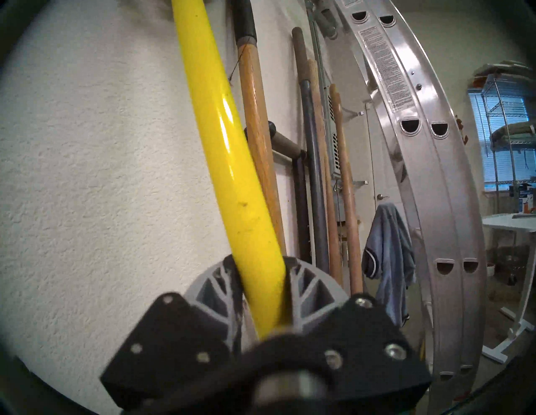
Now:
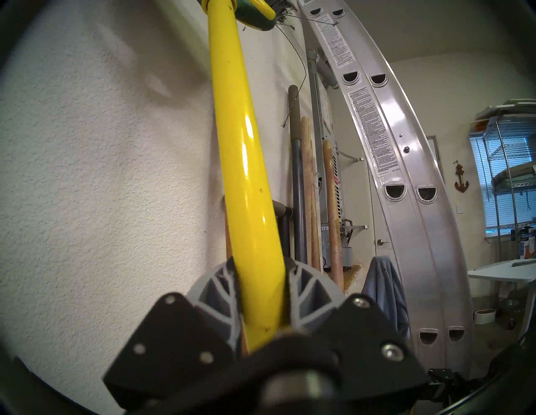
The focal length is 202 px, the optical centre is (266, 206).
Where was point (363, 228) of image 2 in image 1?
[363, 183]
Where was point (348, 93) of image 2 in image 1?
[358, 31]
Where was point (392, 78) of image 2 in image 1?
[400, 20]
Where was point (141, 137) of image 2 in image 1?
[160, 63]
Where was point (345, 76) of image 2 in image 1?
[354, 15]
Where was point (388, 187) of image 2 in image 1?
[403, 122]
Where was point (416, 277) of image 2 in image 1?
[431, 211]
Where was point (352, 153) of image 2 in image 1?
[352, 107]
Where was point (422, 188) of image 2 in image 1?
[435, 123]
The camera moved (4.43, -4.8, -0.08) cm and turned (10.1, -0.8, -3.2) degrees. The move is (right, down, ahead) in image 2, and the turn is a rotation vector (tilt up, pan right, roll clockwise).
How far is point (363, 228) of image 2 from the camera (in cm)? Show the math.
Match in image 1: (363, 183)
Lens distortion: small
With the camera's turn undone = (363, 183) rotated by (-10.1, 0.8, 3.2) degrees = (366, 224)
Parallax in y = 224 - 228 = -4 px, too small to triangulate
Depth ≈ 255.1 cm
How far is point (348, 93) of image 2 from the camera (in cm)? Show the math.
Match in image 1: (358, 31)
Lens distortion: too large to triangulate
Depth ≈ 46.4 cm
